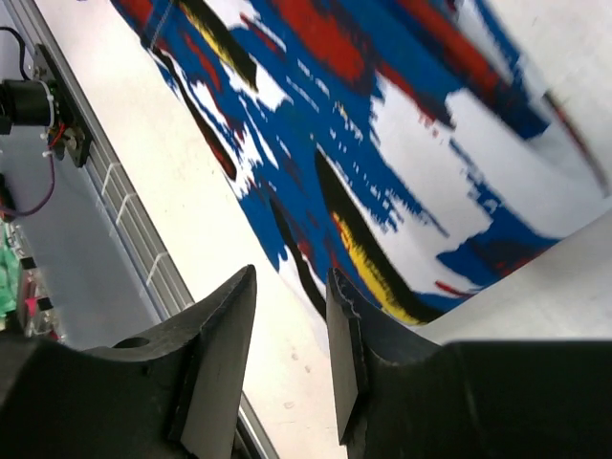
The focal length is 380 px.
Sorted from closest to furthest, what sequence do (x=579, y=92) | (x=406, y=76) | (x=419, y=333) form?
1. (x=579, y=92)
2. (x=406, y=76)
3. (x=419, y=333)

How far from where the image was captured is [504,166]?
170 millimetres

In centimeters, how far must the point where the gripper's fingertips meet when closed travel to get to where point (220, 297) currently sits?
4.6

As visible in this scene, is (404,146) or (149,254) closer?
(404,146)

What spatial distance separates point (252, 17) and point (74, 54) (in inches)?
14.73

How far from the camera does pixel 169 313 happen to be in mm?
455

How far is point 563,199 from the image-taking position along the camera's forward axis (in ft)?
0.532

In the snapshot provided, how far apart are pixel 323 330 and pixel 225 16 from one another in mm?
240

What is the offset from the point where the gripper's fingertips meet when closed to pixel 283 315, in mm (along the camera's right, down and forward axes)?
(-13, 50, 165)

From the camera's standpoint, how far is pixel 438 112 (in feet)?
0.599

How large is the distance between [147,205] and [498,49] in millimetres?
384

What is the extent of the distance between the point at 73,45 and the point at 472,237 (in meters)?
0.554

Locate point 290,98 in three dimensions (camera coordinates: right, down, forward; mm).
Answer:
(-11, -90, 245)

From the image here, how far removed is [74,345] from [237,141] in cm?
73.7

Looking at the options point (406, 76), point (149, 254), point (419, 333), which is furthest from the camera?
point (149, 254)

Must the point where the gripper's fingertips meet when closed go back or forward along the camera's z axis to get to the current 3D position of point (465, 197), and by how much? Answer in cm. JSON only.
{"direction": "forward", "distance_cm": 3.2}

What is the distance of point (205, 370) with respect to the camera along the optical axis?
0.252ft

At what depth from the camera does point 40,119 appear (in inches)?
20.80

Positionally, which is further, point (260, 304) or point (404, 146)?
point (260, 304)

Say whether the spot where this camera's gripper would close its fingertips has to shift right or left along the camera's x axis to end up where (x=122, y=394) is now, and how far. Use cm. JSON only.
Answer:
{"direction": "left", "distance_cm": 1.8}

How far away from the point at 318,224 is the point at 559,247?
13.1 centimetres

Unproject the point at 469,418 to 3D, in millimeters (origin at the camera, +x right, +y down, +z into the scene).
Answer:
(13, 15, 30)

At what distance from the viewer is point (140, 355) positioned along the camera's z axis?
0.203ft

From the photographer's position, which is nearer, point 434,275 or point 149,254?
point 434,275

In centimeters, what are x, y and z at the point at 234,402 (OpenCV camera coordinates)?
(-2.1, 4.8, 10.8)

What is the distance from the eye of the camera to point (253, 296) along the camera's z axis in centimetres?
14.2

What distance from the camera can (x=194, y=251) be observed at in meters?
0.388
